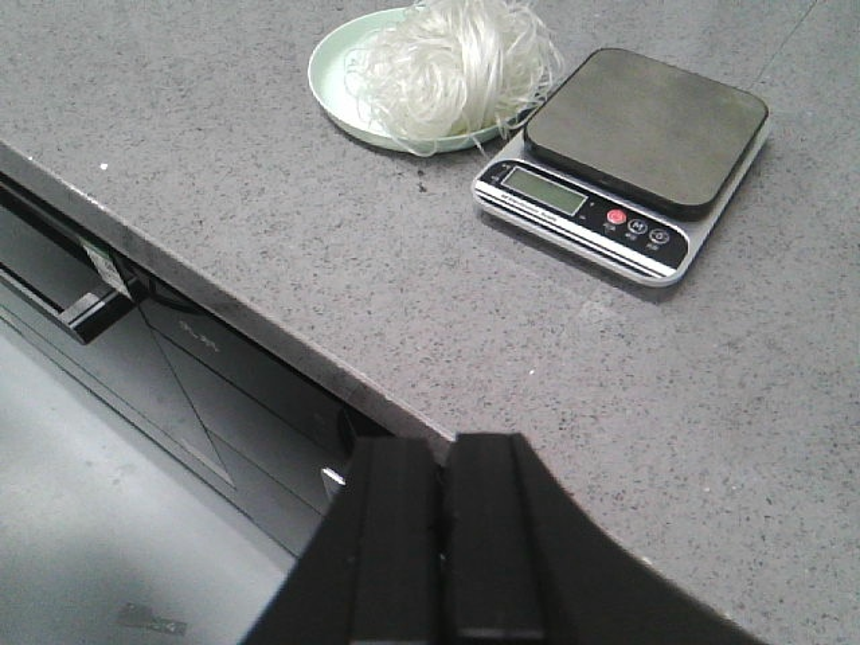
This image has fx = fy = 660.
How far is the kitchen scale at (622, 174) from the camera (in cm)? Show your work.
Actual size ≈ 14.1 cm
Edges: (534, 112), (726, 204)
Size in pixels = √((726 − 534)² + (204 − 112)²) = 213 px
Depth = focal length × actual size / size in pixels = 660 × 14.1 / 213 = 43.7 cm
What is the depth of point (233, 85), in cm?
54.3
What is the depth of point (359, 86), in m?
0.507
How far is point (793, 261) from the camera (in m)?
0.432
